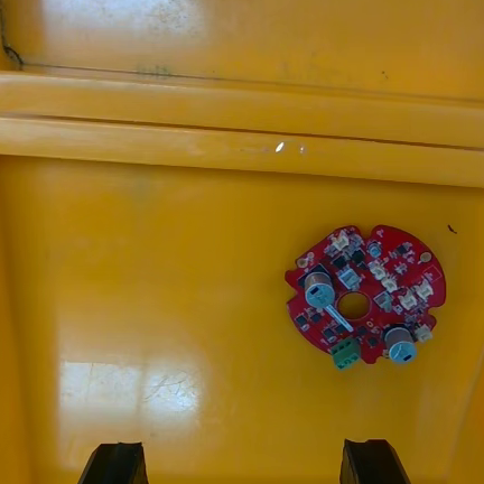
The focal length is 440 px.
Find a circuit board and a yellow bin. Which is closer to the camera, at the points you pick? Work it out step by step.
Circuit board: pixel (397, 277), depth ≈ 25.1 cm
Yellow bin: pixel (159, 128), depth ≈ 17.1 cm
Compare the depths: 17.1 < 25.1
Answer: yellow bin
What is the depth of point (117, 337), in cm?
27.5
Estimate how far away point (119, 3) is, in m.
0.214
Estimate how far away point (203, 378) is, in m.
0.287
